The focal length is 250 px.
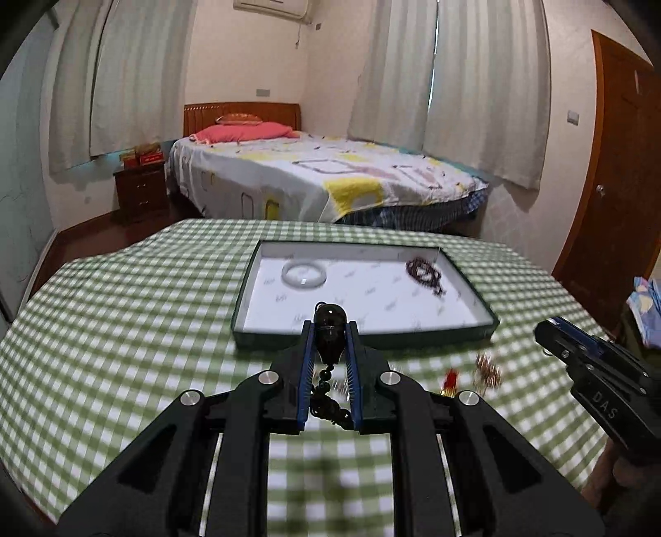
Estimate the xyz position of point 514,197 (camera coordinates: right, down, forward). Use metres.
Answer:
(1.266, -0.476, 1.376)

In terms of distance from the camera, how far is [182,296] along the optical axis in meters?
0.321

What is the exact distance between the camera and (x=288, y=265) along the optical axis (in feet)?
1.315

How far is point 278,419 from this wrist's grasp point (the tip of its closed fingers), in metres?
0.070

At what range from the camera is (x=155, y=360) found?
0.732 feet

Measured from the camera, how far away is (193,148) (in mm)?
1436

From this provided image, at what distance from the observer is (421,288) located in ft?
1.279

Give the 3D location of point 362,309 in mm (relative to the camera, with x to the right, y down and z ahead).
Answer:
(43, 58, 338)

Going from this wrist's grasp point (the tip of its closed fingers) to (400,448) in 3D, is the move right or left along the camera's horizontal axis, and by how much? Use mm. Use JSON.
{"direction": "right", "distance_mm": 18}

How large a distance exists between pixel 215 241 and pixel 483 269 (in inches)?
22.58

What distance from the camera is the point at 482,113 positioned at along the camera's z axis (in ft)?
4.089

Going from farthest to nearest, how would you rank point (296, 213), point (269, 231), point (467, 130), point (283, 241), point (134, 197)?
1. point (134, 197)
2. point (467, 130)
3. point (296, 213)
4. point (269, 231)
5. point (283, 241)

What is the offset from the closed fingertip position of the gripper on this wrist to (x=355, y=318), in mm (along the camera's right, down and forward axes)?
(31, 32, 192)

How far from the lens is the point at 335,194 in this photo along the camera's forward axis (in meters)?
0.636

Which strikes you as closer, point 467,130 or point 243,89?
point 467,130

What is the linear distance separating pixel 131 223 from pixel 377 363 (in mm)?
2311

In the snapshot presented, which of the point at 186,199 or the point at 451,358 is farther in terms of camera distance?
the point at 186,199

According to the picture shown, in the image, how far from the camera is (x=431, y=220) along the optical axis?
1.108 metres

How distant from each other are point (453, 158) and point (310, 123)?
1.751 meters

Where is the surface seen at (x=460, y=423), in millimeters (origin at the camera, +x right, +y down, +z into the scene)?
(38, 45, 57)

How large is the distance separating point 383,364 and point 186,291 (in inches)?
13.27

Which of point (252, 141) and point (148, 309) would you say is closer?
point (148, 309)

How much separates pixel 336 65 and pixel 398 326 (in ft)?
9.185

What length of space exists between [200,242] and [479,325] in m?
0.530

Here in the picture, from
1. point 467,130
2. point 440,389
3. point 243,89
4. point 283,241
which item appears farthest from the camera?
point 243,89

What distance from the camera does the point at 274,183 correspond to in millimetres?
757

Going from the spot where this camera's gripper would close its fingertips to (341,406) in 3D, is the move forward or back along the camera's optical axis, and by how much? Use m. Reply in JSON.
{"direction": "forward", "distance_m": 0.084}
